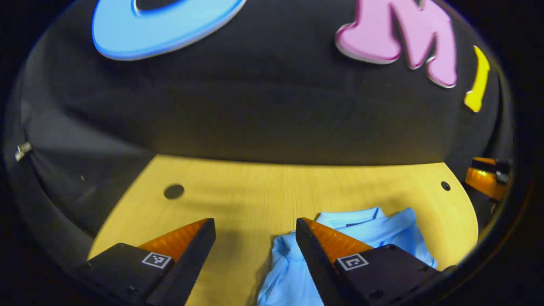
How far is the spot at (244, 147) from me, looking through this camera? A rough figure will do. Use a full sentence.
Looking through the camera, the spot at (244, 147) is about 39cm away.
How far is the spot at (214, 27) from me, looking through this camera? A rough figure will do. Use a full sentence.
Looking through the camera, the spot at (214, 27) is about 15cm away.
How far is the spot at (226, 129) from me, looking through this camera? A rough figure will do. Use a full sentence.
Looking through the camera, the spot at (226, 129) is about 33cm away.
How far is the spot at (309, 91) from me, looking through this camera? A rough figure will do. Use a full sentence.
Looking through the camera, the spot at (309, 91) is about 25cm away.
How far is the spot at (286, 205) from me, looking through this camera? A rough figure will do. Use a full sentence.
Looking through the camera, the spot at (286, 205) is about 36cm away.
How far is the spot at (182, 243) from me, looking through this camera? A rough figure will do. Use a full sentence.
Looking through the camera, the spot at (182, 243) is about 9cm away.
